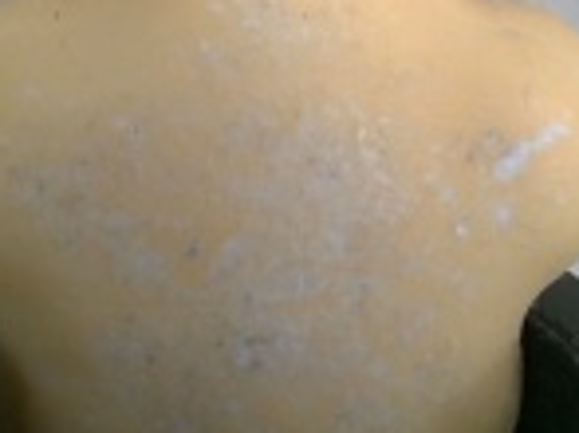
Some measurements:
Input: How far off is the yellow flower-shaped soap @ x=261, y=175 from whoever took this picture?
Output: Around 6.6 cm.
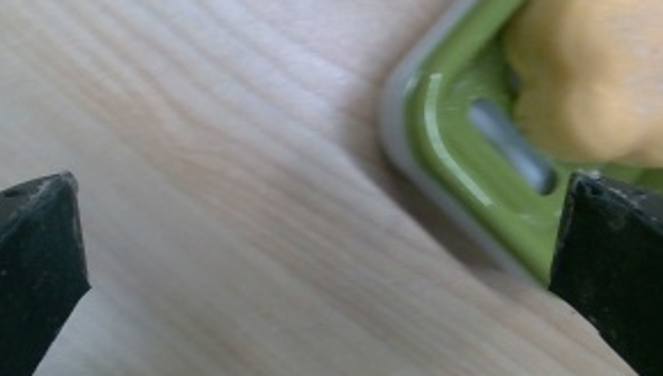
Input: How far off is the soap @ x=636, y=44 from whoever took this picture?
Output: Around 13.5 cm.
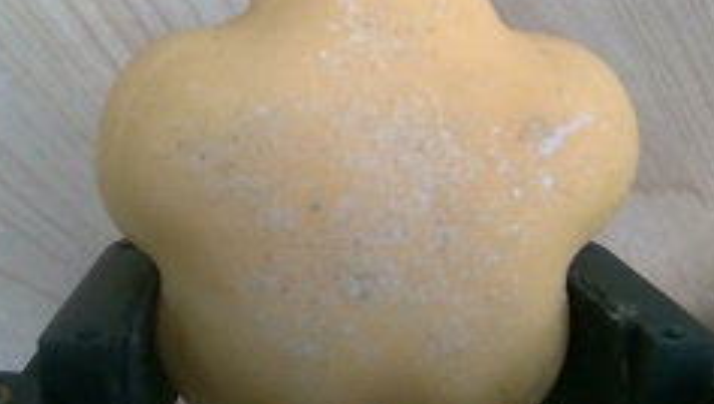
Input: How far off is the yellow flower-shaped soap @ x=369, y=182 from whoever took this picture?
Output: Around 6.8 cm.
